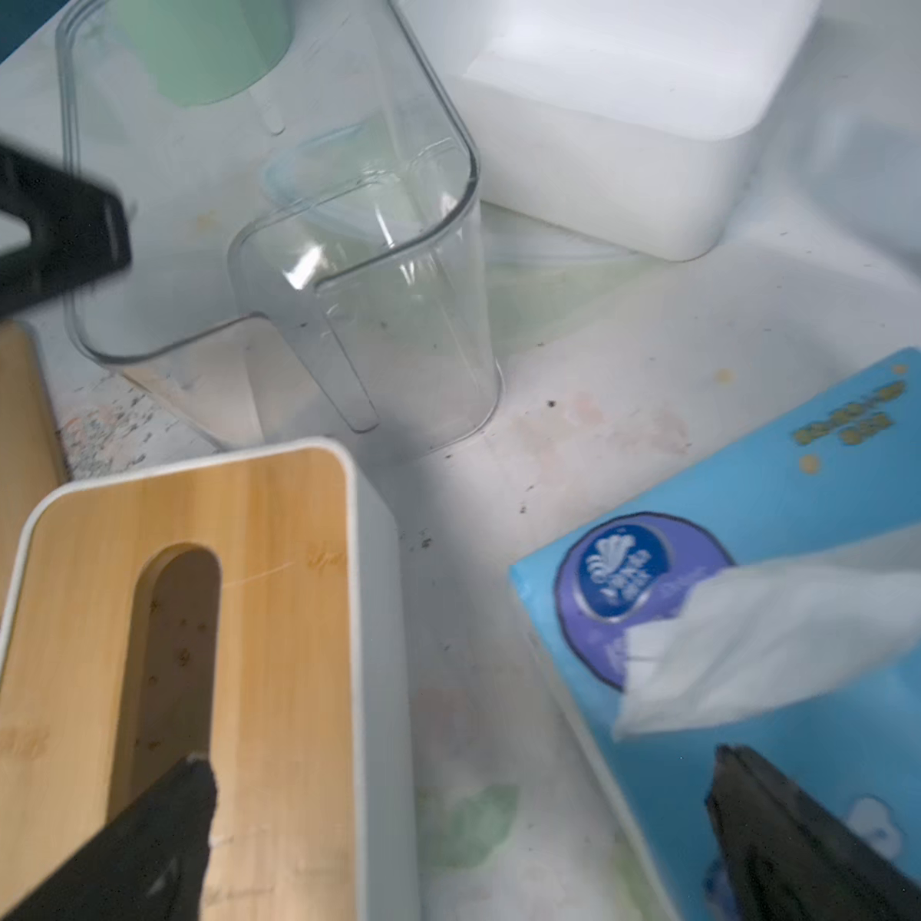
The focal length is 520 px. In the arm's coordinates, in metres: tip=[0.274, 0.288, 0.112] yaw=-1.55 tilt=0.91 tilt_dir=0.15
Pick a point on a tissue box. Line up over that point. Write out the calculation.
Tissue box: pixel (265, 638)
Going straight down, the gripper lands at: (497, 753)
Offset right in the image ≈ -0.058 m
Offset up in the image ≈ 0.027 m
Image right, in the arm's axes = (cos(yaw), sin(yaw)) = (cos(-1.55), sin(-1.55)) = (0.021, -1.000)
Image up, in the arm's axes = (-sin(yaw), cos(yaw)) = (1.000, 0.021)
Move = offset right × image right + offset up × image up = -0.058 × (0.021, -1.000) + 0.027 × (1.000, 0.021) = (0.026, 0.059) m
Goal = tip + move = (0.274, 0.288) + (0.026, 0.059) = (0.300, 0.347) m
Length of the move = √(0.026² + 0.059²) = 0.064 m
Lined up already (within 0.02 m)? 0.064 ≥ 0.02, so no
